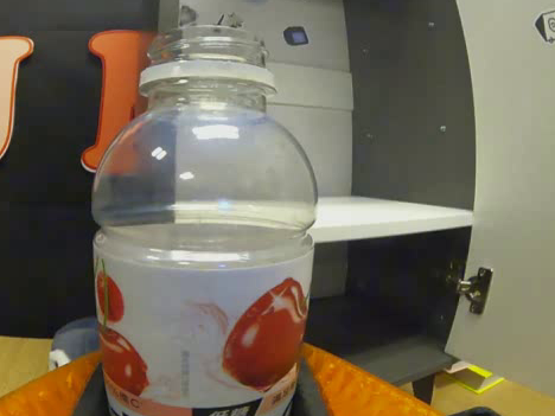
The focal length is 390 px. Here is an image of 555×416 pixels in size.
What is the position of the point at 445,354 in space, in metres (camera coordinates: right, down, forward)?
(0.216, 0.205, 0.407)

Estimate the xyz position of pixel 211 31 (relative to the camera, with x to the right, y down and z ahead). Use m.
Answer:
(-0.017, -0.056, 0.095)

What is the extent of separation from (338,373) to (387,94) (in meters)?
0.53

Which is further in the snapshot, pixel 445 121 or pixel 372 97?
pixel 372 97

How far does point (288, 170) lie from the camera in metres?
0.10

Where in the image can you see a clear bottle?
(205, 268)

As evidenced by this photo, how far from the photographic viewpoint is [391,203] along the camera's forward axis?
1.700 feet

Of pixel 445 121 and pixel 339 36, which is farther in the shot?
pixel 339 36

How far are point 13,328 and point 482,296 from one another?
811 mm

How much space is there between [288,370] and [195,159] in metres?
0.07

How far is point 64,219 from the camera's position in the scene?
0.61 meters

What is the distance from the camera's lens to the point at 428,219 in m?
0.35

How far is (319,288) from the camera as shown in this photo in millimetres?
609

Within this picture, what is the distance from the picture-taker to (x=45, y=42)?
553 millimetres

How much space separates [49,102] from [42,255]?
33.1 centimetres

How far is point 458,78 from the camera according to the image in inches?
16.63

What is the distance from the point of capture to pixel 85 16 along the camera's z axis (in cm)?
59.1

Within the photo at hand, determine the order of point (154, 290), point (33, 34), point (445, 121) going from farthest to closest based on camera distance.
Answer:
1. point (33, 34)
2. point (445, 121)
3. point (154, 290)
